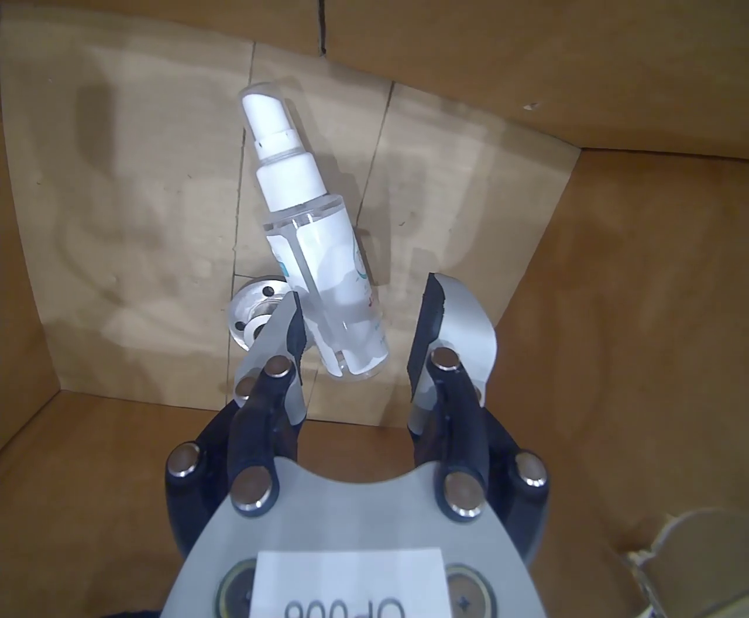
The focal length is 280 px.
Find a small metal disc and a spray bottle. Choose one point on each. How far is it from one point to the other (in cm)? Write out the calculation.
Small metal disc: at (250, 309), depth ≈ 16.6 cm
Spray bottle: at (327, 275), depth ≈ 12.5 cm
Offset across the image ≈ 5.3 cm
Depth offset = 16.6 − 12.5 = 4.1 cm
Distance = √(offset across the image² + depth offset²) = √(5.3² + 4.1²) = 6.7 cm
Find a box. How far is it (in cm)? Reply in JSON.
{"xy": [643, 235], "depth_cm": 11.4}
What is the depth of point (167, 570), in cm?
12.6
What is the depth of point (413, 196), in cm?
15.2
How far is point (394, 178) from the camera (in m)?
0.147
